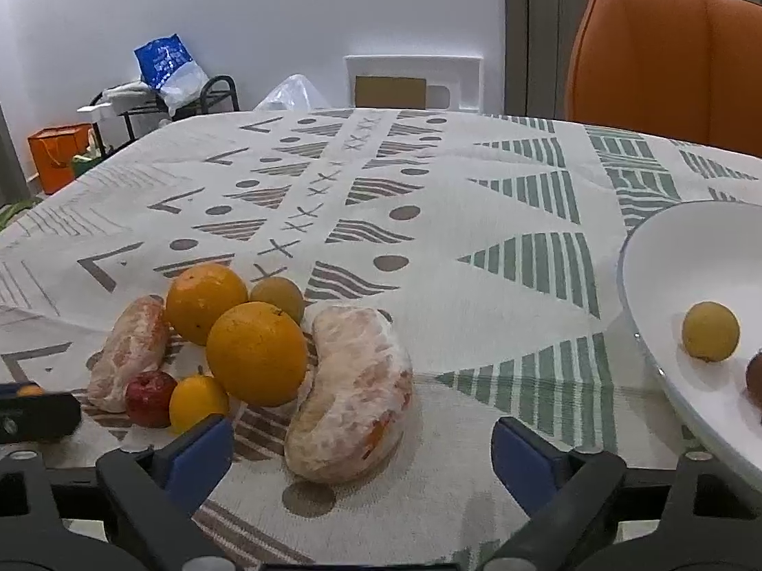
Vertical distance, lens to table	157 mm.
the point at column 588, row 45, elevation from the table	42 mm.
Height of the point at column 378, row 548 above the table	0 mm.
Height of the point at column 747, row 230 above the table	28 mm.
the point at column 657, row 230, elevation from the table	33 mm.
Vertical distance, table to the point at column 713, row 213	34 mm.
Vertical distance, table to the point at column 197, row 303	24 mm.
